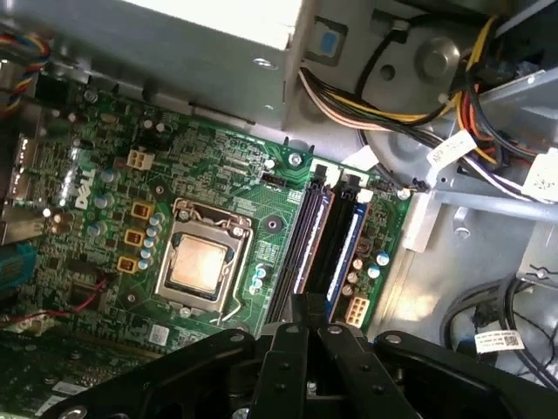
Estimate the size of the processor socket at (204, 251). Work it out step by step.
Actual span ≈ 6.6 cm
Edges: (189, 306), (216, 209)
Span in pixels = √((216 - 189)² + (306 - 209)²) = 101 px
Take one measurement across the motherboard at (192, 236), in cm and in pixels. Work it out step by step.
Actual span ≈ 24.4 cm
Edges: (11, 199), (386, 276)
Span in pixels = √((386 - 11)² + (276 - 199)²) = 383 px
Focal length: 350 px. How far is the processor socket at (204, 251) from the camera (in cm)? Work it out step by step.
Distance = focal length × actual span / span in pixels = 350 × 6.6 / 101 = 22.9 cm
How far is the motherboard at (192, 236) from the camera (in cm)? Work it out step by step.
Distance = focal length × actual span / span in pixels = 350 × 24.4 / 383 = 22.3 cm
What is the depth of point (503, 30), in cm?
17.0
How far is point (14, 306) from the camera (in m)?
0.228
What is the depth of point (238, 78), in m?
0.111
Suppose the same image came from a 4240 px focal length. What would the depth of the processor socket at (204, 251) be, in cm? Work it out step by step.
Distance = focal length × actual span / span in pixels = 4240 × 6.6 / 101 = 277.1 cm
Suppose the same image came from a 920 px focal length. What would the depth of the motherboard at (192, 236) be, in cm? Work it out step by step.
Distance = focal length × actual span / span in pixels = 920 × 24.4 / 383 = 58.6 cm
